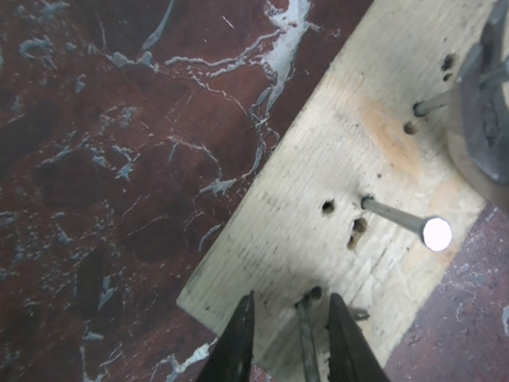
my fingertips and the dark nail at (307, 331): how far apart? Report lengths in millimetres.
=> roughly 11 mm
